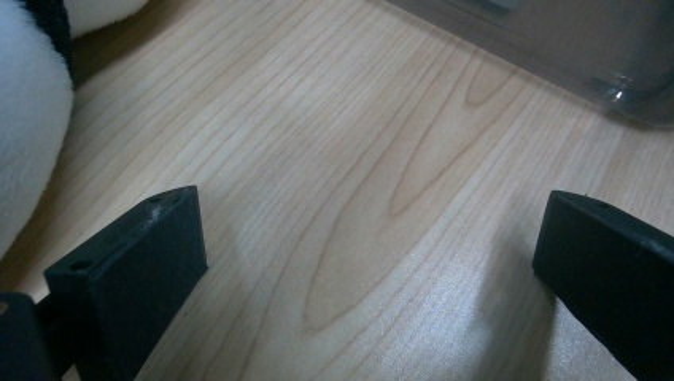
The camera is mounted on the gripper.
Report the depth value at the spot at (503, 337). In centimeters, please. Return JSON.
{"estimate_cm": 8.8}
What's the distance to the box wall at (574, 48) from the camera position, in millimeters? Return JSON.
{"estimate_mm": 129}
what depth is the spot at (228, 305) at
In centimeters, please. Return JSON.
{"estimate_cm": 9.1}
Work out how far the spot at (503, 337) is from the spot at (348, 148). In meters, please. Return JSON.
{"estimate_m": 0.069}
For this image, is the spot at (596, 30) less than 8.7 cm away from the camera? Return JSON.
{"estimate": false}
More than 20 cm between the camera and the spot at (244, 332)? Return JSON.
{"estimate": false}
